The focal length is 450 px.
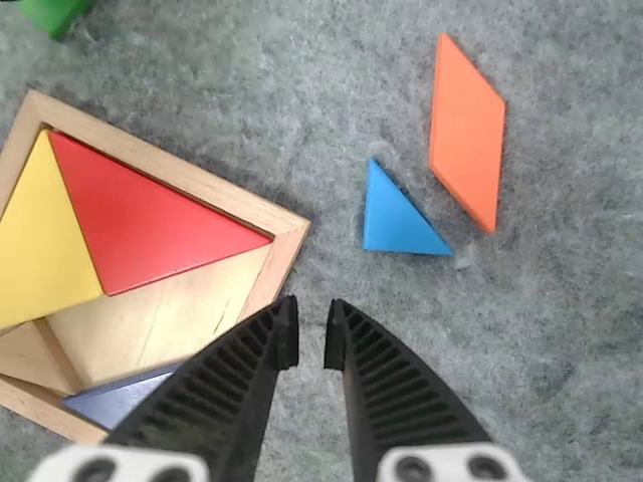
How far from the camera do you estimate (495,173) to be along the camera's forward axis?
0.545ft

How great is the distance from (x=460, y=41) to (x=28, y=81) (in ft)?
0.565

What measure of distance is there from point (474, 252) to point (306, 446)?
10.3cm

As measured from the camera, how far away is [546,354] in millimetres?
178

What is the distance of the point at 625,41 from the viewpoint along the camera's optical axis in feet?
0.558

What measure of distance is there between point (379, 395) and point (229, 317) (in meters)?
0.103

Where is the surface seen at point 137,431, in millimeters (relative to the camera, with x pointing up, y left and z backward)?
(-34, 35, -82)

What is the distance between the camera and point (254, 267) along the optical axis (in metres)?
0.179

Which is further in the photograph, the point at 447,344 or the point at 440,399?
the point at 447,344

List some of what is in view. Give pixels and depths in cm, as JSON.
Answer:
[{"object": "orange parallelogram", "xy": [467, 131], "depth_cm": 16.5}, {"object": "light blue triangle", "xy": [397, 222], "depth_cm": 16.9}]

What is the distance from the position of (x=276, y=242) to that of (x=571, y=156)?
116 millimetres

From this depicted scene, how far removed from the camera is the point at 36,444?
0.623 feet

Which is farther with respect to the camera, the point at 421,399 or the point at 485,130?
the point at 485,130

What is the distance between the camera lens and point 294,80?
17.7 centimetres

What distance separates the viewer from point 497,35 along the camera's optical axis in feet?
0.565

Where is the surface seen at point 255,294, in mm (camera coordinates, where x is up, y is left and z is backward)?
(-20, 29, -173)

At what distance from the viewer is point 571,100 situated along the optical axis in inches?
6.76
